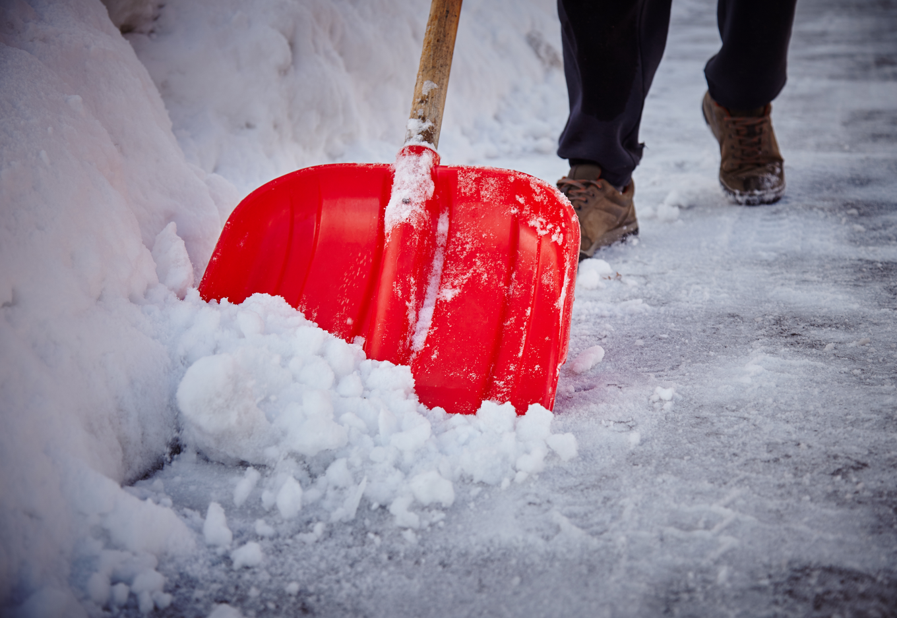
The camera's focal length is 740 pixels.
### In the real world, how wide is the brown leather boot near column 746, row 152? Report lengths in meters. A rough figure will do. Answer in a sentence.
The brown leather boot near column 746, row 152 measures 0.10 meters across.

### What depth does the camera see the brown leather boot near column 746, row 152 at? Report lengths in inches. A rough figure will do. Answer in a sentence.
Seen from the camera, the brown leather boot near column 746, row 152 lies at a depth of 46 inches.

